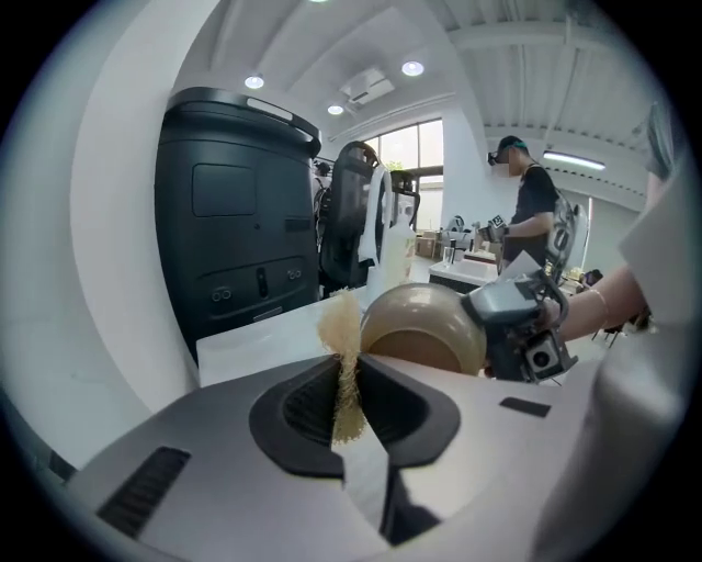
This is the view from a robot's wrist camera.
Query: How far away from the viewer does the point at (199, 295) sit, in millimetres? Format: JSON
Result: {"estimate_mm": 308}
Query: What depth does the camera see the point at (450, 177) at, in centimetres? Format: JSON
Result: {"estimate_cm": 353.9}
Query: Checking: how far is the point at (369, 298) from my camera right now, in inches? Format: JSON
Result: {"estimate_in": 18.6}
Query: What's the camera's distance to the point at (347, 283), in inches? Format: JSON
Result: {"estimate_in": 36.1}
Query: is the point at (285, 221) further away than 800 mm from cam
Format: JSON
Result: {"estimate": false}
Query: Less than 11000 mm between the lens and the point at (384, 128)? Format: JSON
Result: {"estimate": true}
